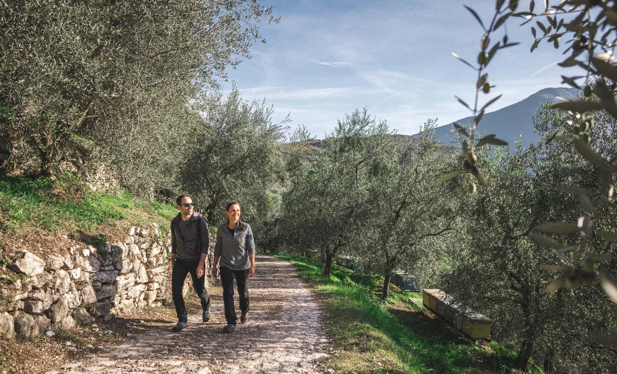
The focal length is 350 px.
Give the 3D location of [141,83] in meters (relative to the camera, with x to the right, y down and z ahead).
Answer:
(-3.47, -2.15, 7.21)

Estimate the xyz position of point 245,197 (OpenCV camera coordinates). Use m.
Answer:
(-3.42, 0.59, 18.83)

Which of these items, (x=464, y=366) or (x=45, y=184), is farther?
(x=464, y=366)

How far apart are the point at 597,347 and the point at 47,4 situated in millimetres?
13465

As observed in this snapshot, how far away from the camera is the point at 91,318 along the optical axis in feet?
19.5

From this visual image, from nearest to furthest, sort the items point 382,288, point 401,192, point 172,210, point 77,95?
1. point 77,95
2. point 172,210
3. point 401,192
4. point 382,288

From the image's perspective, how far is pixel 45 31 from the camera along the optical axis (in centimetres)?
580

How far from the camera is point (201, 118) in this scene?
16359 mm

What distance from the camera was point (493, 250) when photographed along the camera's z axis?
1177cm

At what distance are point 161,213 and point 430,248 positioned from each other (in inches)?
506

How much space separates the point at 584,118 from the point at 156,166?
991 centimetres

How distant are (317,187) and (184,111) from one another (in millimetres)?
9955

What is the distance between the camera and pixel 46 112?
622 centimetres

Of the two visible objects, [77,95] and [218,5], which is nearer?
[77,95]

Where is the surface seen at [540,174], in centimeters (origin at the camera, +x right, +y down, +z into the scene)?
(735, -41, 1098)

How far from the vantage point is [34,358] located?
14.2 ft

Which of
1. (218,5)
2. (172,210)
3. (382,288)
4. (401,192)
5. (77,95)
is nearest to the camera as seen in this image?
(77,95)

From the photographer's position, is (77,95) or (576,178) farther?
(576,178)

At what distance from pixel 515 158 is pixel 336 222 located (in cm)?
920

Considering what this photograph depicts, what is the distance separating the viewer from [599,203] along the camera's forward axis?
1.17 metres

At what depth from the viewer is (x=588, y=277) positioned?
1133mm

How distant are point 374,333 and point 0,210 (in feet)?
22.3

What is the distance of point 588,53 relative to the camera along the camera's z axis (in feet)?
4.98
